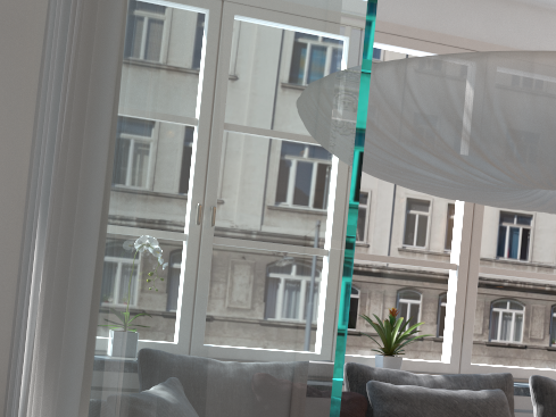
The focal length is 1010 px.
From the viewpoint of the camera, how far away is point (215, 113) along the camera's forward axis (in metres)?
1.32

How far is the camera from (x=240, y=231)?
1131 millimetres

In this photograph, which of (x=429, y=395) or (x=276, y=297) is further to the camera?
(x=429, y=395)

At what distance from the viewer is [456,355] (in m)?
4.99

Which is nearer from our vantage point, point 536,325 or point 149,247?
point 149,247

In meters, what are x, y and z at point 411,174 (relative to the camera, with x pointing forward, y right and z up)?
(2.50, 0.33, 0.08)

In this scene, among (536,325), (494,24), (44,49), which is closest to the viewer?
(44,49)

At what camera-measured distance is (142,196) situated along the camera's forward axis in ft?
6.02

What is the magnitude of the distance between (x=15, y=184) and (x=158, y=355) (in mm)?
2145

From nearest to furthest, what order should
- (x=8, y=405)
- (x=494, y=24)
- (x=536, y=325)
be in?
(x=8, y=405) → (x=494, y=24) → (x=536, y=325)

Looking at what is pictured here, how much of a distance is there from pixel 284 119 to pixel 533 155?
48.3 inches

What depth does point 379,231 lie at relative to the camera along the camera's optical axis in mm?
55081

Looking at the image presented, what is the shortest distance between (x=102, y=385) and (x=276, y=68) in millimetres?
1187

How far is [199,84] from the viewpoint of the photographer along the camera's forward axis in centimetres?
145

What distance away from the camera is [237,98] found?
48.0 inches

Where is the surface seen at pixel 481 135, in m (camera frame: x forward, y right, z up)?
(2.10, 0.43, 0.15)

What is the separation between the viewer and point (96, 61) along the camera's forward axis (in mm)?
1862

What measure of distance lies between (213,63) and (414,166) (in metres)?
1.14

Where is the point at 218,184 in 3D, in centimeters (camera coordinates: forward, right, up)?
(126, -7, 3)

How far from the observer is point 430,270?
54018 millimetres

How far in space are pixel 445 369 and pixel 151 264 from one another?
3538 mm

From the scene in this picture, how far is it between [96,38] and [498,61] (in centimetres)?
76

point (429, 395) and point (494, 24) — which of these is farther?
point (494, 24)
